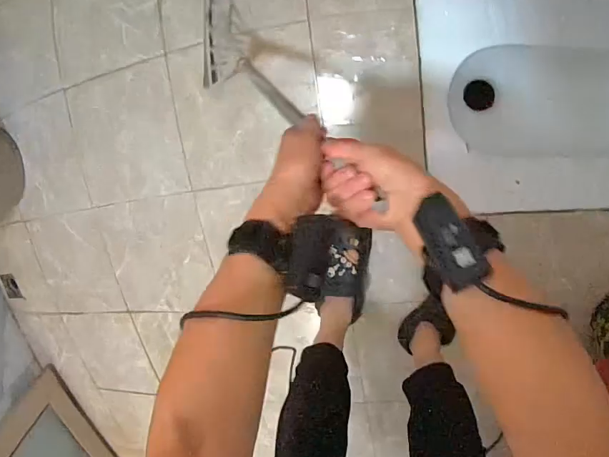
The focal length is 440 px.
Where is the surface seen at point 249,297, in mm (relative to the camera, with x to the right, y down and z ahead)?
(-46, 57, 363)

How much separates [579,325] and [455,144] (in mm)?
507

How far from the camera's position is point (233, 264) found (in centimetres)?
37.7

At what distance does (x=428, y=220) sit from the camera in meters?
0.318

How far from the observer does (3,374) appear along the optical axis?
1.096 m

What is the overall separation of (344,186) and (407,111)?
432 millimetres

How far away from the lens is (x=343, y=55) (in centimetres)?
75.5

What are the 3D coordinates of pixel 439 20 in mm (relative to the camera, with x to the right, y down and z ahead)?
(228, -377, 702)

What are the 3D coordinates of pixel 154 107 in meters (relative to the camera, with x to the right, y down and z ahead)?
(-0.317, -0.251, 0.861)

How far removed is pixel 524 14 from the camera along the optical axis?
666 mm

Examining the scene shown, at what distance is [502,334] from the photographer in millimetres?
280

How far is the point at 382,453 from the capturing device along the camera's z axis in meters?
1.113

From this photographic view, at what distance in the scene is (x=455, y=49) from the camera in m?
0.726

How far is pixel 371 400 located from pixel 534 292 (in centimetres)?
48.8

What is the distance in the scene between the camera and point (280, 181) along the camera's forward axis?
0.416 meters
